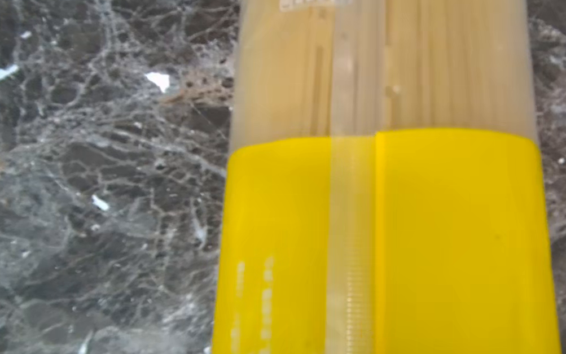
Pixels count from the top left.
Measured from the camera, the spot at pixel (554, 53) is 115mm away.
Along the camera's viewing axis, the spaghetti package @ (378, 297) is 70mm out.
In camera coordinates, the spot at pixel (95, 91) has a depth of 141mm.
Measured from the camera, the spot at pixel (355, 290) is 71mm away.
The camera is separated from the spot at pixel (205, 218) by 119mm.
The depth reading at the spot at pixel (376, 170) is 81mm.
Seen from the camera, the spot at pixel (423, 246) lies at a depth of 72mm.
